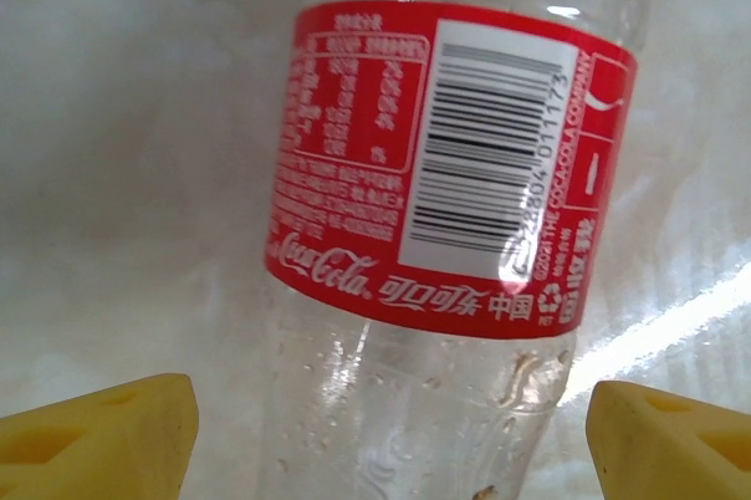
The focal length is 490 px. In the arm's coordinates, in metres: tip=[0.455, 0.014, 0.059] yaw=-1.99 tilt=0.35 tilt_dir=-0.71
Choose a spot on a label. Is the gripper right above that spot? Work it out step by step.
Label: pixel (451, 132)
Spot straight below the gripper: (378, 329)
Offset right in the picture ~ 0.005 m
Offset up in the picture ~ 0.050 m
Picture right, in the arm's axes = (cos(yaw), sin(yaw)) = (cos(-1.99), sin(-1.99)) = (-0.407, -0.913)
Picture up, in the arm's axes = (-sin(yaw), cos(yaw)) = (0.913, -0.407)
Move = offset right * picture right + offset up * picture up = 0.005 * (-0.407, -0.913) + 0.050 * (0.913, -0.407) = (0.044, -0.025) m
Goal = tip + move = (0.455, 0.014) + (0.044, -0.025) = (0.499, -0.011) m
Distance to move = sqrt(0.044**2 + (-0.025)**2) = 0.051 m
Lined up (within 0.02 m)? 0.051 >= 0.02, so no
